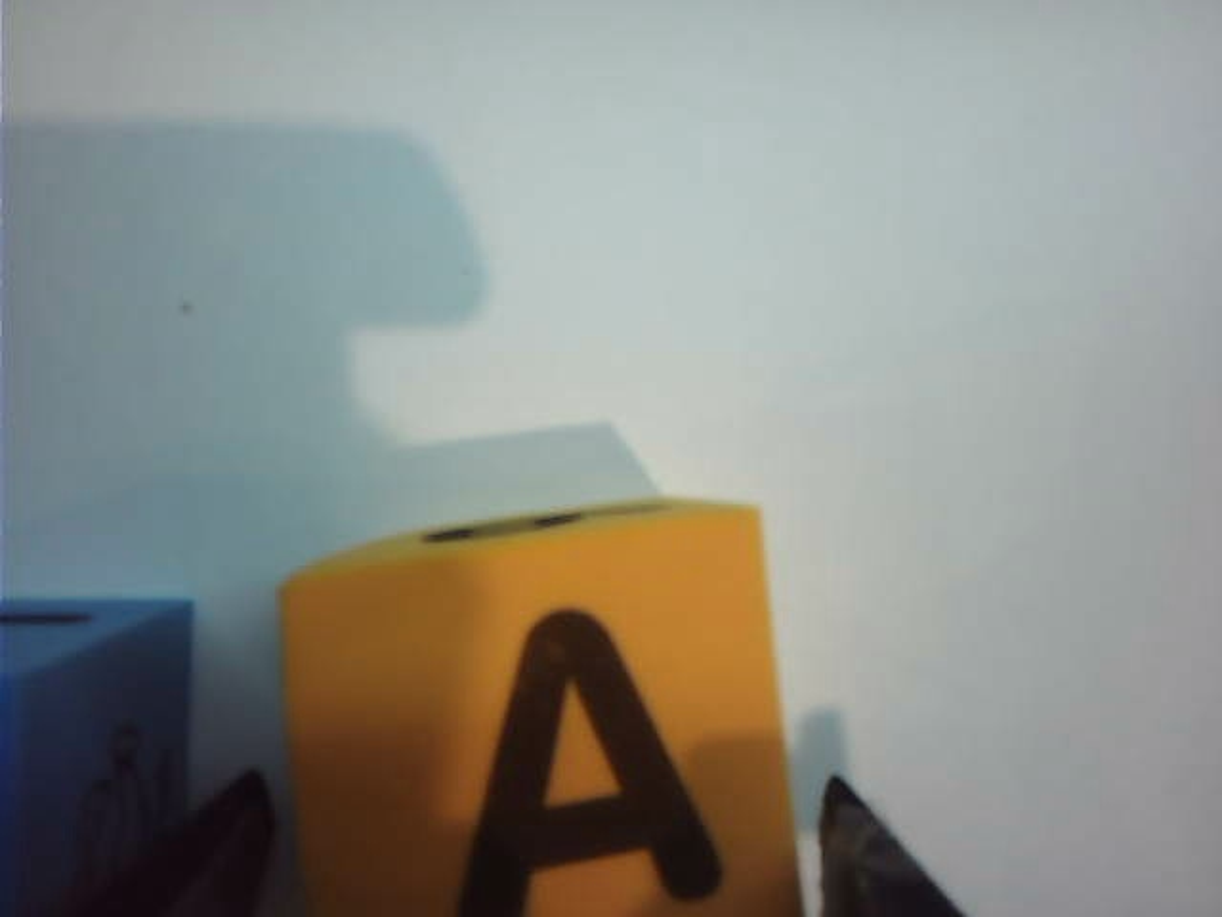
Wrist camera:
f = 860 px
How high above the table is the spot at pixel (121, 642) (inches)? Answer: 1.0 inches
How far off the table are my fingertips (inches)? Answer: 1.6 inches
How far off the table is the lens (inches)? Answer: 5.4 inches
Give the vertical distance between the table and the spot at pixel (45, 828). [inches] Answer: 1.7 inches
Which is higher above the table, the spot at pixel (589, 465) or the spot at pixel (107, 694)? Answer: The spot at pixel (107, 694)
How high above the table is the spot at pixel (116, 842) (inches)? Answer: 1.0 inches
